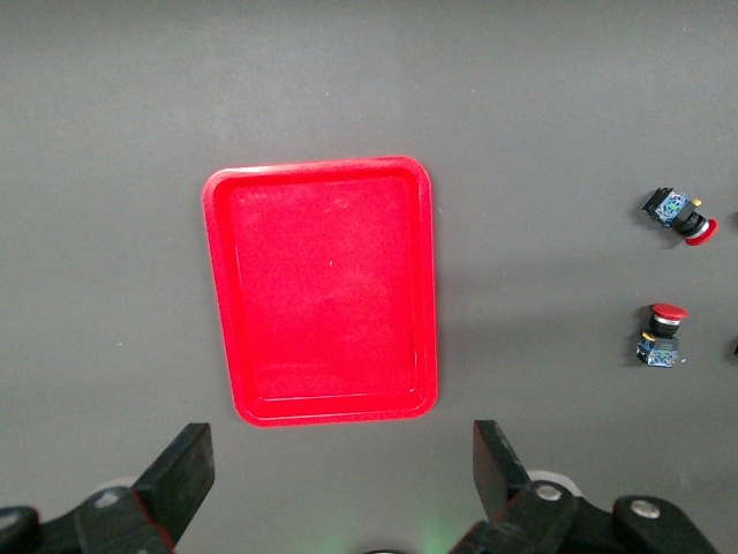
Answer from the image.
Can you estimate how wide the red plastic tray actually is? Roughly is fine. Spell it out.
Twenty-seven centimetres

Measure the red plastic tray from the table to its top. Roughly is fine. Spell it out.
Three centimetres

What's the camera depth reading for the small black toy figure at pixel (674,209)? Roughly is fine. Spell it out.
Fifty-two centimetres

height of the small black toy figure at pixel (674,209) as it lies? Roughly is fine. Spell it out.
Three centimetres

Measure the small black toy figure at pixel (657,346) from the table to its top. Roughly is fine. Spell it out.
Three centimetres

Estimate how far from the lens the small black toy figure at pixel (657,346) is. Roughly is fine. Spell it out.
Fifty-seven centimetres

